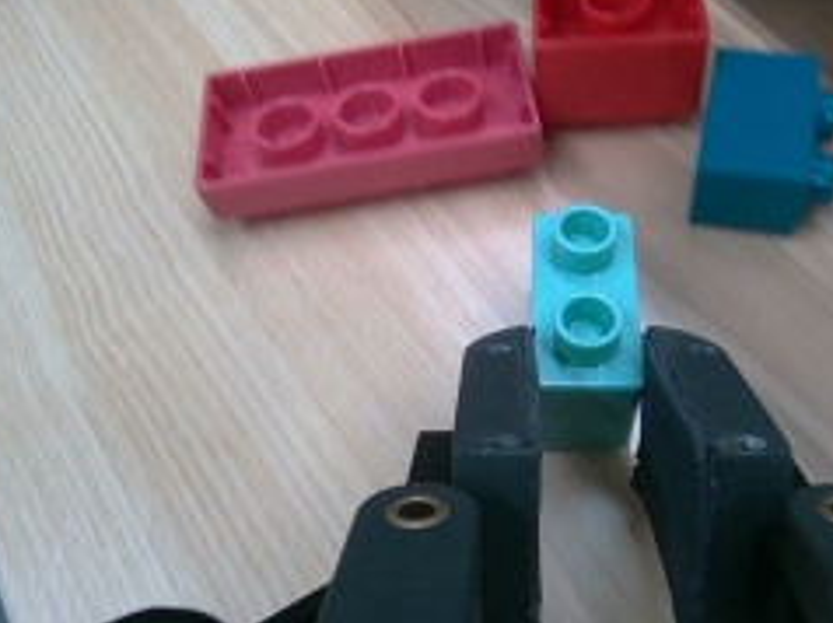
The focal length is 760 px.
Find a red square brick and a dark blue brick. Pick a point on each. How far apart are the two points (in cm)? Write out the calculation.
Red square brick: pixel (621, 29), depth ≈ 14.2 cm
Dark blue brick: pixel (757, 138), depth ≈ 13.0 cm
Gap across the image ≈ 3.2 cm
Depth gap = 14.2 - 13.0 = 1.2 cm
Distance = sqrt(gap across the image^2 + depth gap^2) = sqrt(3.2^2 + 1.2^2) = 3.4 cm
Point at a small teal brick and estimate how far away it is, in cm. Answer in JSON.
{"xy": [586, 327], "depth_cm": 9.9}
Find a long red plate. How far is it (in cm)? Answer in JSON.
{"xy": [372, 117], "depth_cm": 15.2}
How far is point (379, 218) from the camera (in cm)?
14.7
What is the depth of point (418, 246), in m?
0.143
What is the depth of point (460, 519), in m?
0.068
